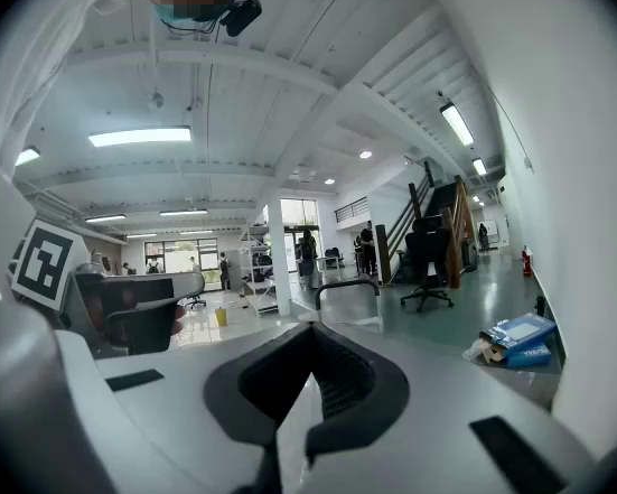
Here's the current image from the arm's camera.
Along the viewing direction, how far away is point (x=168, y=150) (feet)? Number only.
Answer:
6.2
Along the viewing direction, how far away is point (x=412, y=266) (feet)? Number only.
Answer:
5.7
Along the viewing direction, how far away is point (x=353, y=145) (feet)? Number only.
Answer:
11.7
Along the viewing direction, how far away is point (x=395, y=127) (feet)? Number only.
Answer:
5.9
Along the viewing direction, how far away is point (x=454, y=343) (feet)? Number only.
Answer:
3.0
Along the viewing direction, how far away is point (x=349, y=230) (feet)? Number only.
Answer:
20.6
